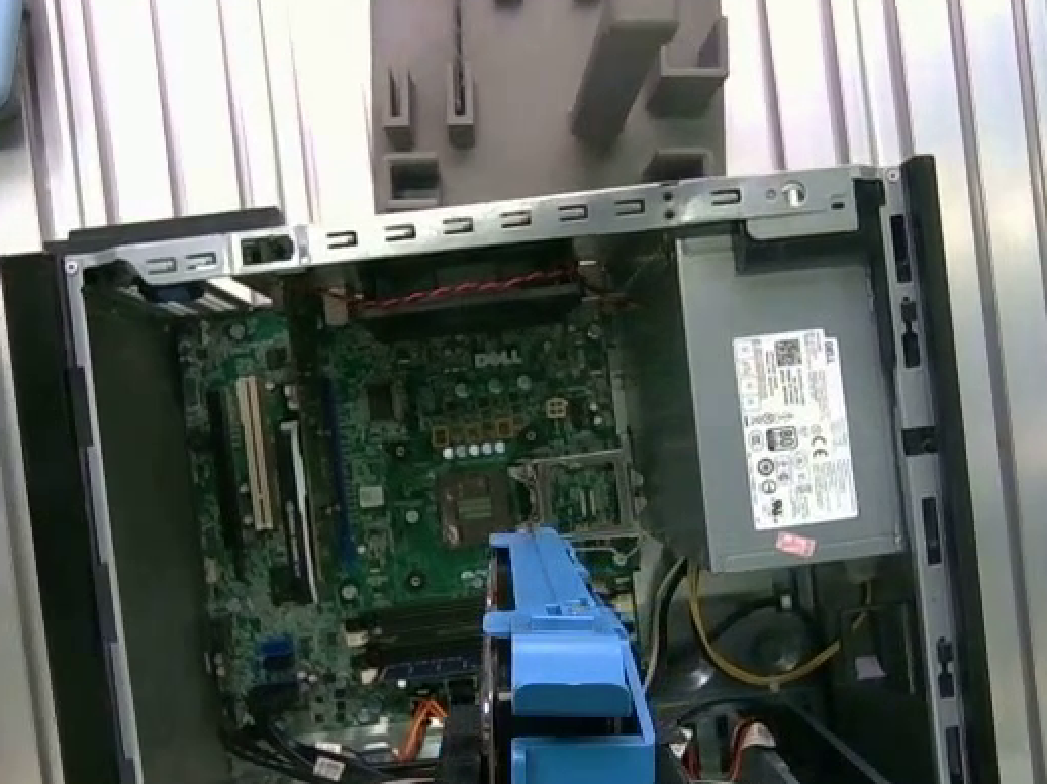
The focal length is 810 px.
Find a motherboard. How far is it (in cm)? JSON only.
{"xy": [360, 457], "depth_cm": 45.9}
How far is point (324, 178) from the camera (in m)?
0.477
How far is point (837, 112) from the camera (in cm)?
48.4
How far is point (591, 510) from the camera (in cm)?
46.0
